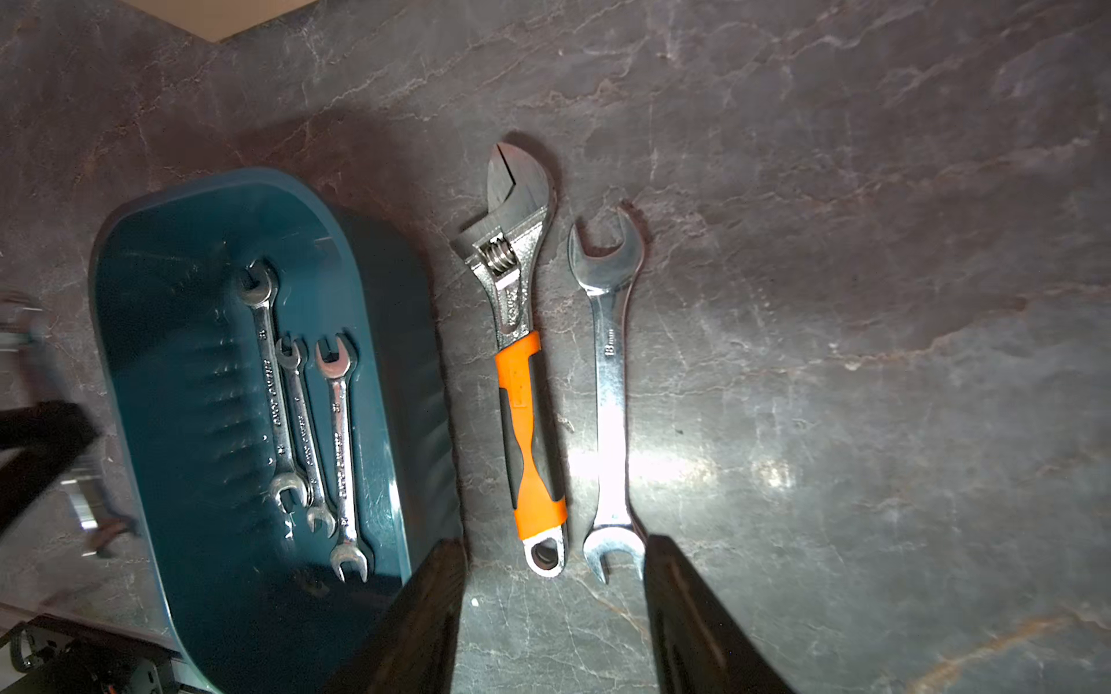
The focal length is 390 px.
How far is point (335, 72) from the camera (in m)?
0.21
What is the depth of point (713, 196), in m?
0.17
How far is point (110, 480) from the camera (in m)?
0.33
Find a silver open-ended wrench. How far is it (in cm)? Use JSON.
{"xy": [607, 273], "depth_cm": 17.8}
